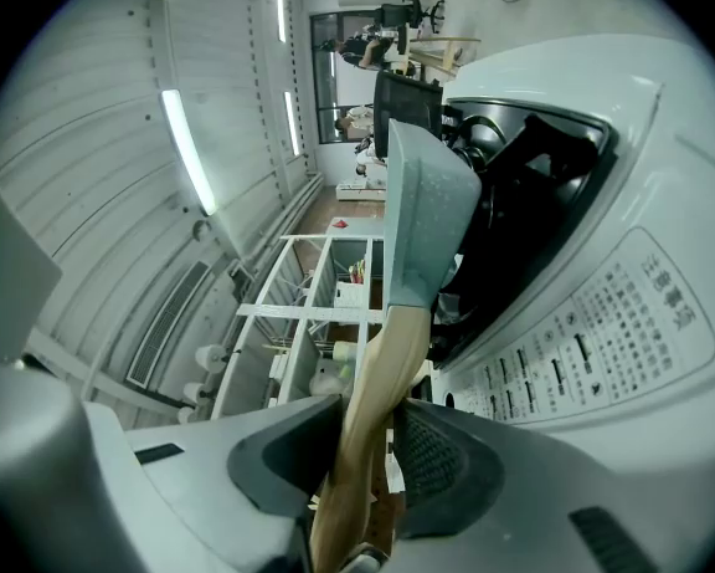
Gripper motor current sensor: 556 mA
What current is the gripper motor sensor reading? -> The gripper motor current sensor reads 556 mA.
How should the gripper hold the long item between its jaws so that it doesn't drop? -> Firmly, by its wooden handle
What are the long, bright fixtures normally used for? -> They are normally used to light up the room.
Looking at this photo, what's the depth of the handle at (x=370, y=415)? -> 0.08 m
What's the range from the camera to pixel (x=313, y=298)? -> 1.39 m
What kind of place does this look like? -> An indoor workshop or office space
